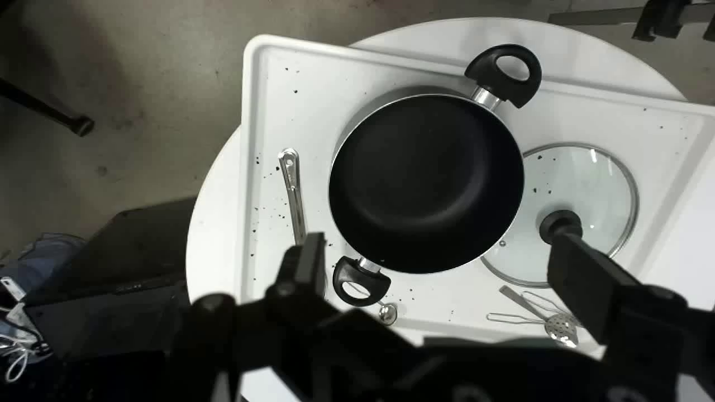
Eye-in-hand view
the lid at column 579, row 180 z distance from camera (cm): 62.1
the pot handle at column 512, row 90 measured width (cm): 8.0
